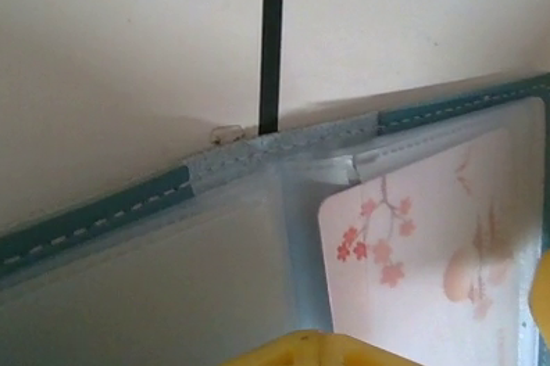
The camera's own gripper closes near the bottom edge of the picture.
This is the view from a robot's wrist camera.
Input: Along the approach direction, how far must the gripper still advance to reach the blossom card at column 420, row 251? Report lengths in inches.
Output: 1.4
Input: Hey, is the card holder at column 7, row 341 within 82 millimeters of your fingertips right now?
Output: Yes
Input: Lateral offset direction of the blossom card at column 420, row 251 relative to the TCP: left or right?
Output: right
